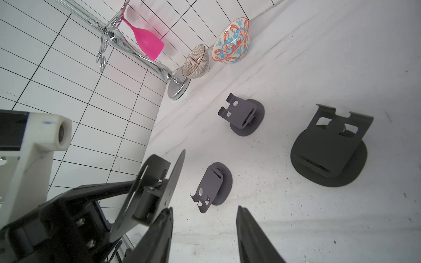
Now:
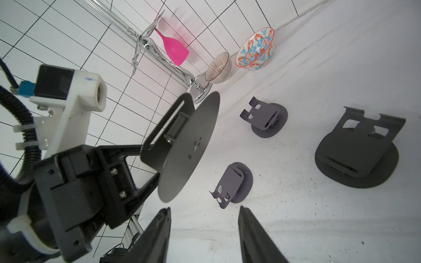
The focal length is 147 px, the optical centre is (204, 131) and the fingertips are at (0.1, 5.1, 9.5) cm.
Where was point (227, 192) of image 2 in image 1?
[207, 194]
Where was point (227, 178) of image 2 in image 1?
[207, 181]
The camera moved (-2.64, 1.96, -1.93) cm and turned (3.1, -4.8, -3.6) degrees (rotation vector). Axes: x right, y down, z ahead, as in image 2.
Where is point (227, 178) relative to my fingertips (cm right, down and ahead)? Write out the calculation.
Same point in image 1: (207, 181)
Lens distortion: small, but non-square pixels can throw off triangulation
Estimated depth: about 34.4 cm
Right of the camera: about 5.3 cm
Down from the camera: about 10.4 cm
Offset = (right, down, depth) - fingertips = (5.3, 10.4, 34.4) - (0.1, 5.1, 9.5) = (5.2, 5.3, 24.9) cm
Is that point where the fingertips would close? no
